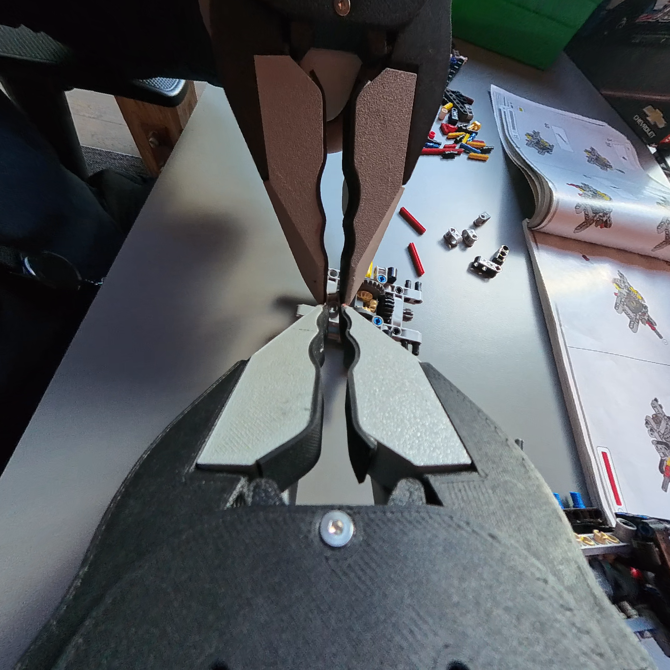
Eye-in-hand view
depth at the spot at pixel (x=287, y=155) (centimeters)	11.6
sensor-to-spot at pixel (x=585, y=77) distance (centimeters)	46.9
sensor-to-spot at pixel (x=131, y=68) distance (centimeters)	23.5
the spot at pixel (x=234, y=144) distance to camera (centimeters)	25.4
